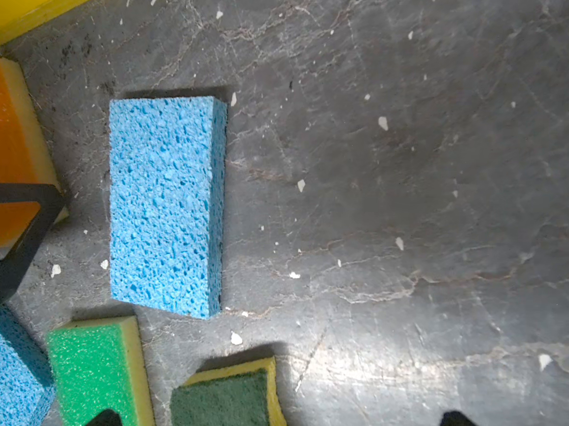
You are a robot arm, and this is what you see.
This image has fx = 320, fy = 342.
Question: Using the usual image convention with the origin at the top-left corner, which has a smaller row index: the scourer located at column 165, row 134 or the green sponge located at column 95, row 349?
A. the green sponge
B. the scourer
Answer: B

Question: Suppose the green sponge gets bumped leftward in the photo. Does that move it toward the centre?
A. no
B. yes
Answer: A

Question: Sliding a ruler held flat across the picture from its bottom edge upward, which of the scourer or the green sponge does the ruler reach first?
A. the green sponge
B. the scourer
Answer: A

Question: Would pushing the green sponge toward the gripper mean moving it leftward in the camera's view?
A. yes
B. no
Answer: B

Question: Suppose the picture is rotated 360 degrees. Which side of the gripper would the scourer then be on, right or left?
A. right
B. left
Answer: B

Question: Turn this photo upside down. Is the scourer then to the left or right of the gripper?
A. right
B. left
Answer: A

